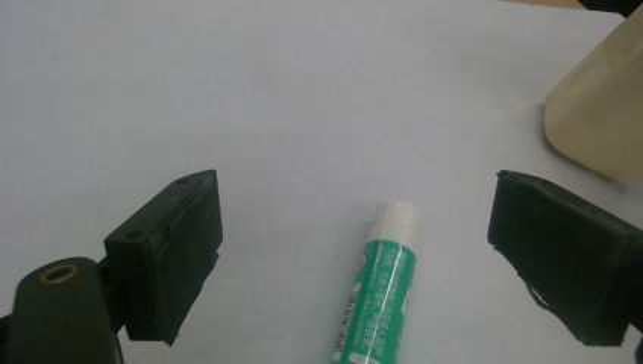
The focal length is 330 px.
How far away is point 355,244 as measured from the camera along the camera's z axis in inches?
6.79

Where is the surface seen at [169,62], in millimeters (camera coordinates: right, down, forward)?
(-98, -76, 211)

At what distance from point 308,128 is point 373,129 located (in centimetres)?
4.7

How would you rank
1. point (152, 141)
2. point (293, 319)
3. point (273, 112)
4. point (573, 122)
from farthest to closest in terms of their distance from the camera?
point (573, 122) > point (273, 112) > point (152, 141) > point (293, 319)

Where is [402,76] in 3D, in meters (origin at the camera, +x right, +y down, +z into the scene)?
(0.068, -0.086, 0.269)

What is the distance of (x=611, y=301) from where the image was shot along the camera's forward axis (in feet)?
0.215

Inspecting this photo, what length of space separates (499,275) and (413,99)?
5.50 inches

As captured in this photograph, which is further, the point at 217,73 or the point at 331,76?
the point at 331,76

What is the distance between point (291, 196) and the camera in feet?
0.588

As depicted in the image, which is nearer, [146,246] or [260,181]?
[146,246]

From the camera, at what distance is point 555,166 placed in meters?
0.256

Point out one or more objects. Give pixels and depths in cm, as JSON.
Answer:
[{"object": "glue stick", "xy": [379, 291], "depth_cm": 13.6}]

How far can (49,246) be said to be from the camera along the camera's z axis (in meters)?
0.137

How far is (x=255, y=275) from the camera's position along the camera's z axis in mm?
151

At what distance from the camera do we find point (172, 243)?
68mm

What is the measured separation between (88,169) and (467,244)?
206 millimetres

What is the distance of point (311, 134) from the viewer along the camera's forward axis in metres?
0.208

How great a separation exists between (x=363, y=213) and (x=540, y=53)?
1.083 feet
